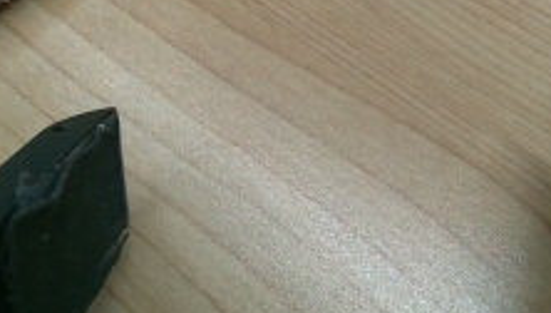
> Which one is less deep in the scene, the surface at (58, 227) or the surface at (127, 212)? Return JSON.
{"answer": "surface at (58, 227)"}
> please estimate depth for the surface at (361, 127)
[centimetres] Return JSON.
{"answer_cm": 11.1}
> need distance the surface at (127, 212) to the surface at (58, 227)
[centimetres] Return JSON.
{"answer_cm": 3.6}
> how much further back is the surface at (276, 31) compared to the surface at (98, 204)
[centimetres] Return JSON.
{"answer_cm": 4.0}
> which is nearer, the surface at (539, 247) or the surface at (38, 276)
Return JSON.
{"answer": "surface at (38, 276)"}
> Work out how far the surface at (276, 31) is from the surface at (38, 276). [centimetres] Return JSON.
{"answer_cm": 7.5}
